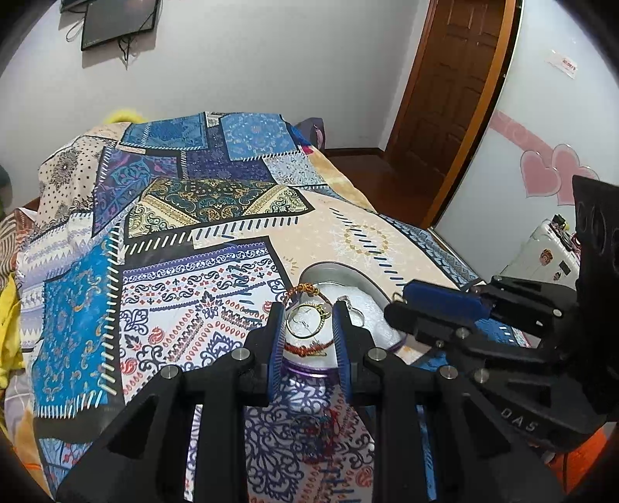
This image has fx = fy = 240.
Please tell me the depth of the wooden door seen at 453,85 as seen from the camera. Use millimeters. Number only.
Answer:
1210
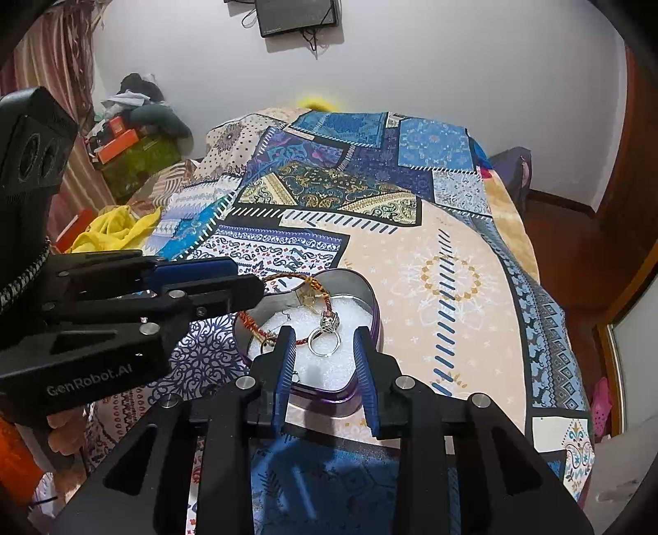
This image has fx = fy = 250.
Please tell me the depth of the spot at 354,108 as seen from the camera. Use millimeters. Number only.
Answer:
1164
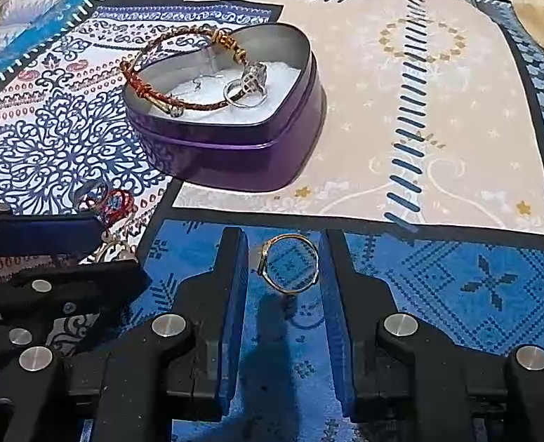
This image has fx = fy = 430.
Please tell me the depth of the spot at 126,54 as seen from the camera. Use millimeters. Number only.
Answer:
293
